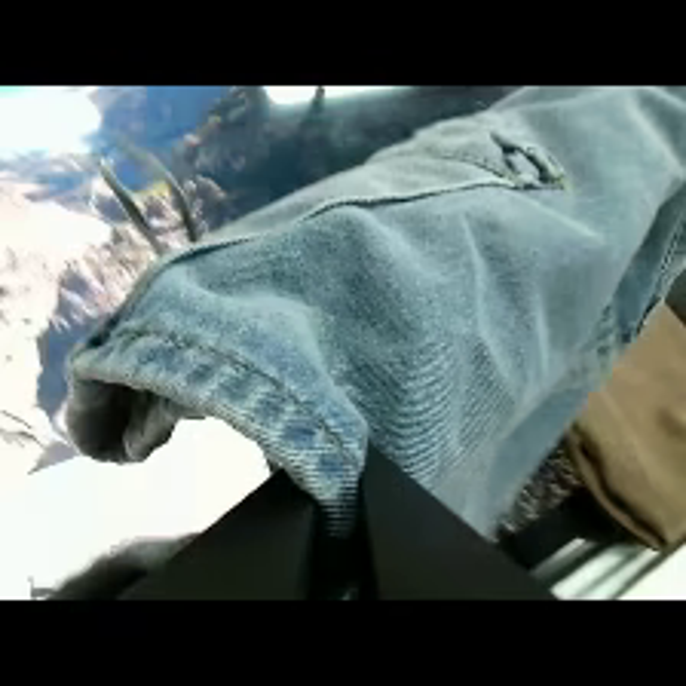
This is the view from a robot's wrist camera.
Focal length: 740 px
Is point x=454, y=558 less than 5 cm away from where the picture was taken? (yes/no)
No
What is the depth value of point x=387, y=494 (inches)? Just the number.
5.4
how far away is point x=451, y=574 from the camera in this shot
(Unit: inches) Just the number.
4.2
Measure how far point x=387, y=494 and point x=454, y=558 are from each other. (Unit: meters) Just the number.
0.028
